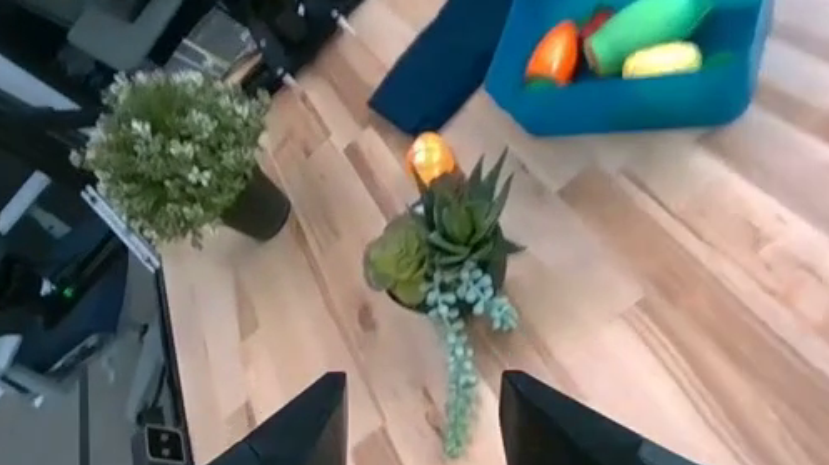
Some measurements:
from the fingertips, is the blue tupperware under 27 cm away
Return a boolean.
False
